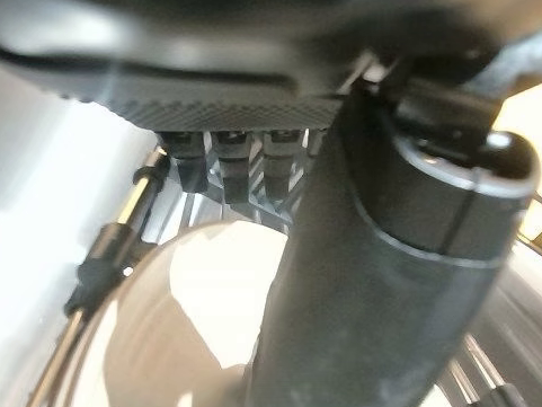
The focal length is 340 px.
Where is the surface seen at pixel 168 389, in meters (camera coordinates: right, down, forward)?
(-0.031, 0.056, 0.101)

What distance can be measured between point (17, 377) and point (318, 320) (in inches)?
5.20

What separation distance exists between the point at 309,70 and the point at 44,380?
0.095 m

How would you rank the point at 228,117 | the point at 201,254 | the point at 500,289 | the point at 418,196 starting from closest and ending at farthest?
the point at 418,196, the point at 228,117, the point at 201,254, the point at 500,289

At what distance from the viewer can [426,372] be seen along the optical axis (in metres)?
0.062

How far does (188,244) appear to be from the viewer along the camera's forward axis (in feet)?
0.398

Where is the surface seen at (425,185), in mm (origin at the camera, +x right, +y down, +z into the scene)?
(21, -2, 47)

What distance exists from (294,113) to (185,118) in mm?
24

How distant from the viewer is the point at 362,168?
5.2 cm

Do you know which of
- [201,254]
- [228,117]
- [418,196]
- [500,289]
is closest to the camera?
[418,196]

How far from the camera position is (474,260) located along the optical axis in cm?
5.1

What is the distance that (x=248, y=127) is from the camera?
0.253 ft

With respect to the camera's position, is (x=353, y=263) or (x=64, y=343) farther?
(x=64, y=343)

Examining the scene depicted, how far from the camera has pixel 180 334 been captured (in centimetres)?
10.7

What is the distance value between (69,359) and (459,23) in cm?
11.2

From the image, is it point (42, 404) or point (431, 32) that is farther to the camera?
point (42, 404)

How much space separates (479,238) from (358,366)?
0.106 feet

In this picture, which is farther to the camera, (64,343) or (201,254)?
(201,254)

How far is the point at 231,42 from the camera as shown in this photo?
5.3cm

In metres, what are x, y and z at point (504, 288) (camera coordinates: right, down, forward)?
(0.238, 0.087, 0.347)

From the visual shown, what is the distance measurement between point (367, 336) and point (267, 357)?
0.028 metres

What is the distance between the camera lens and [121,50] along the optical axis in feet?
0.176

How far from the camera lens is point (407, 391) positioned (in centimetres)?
6.5
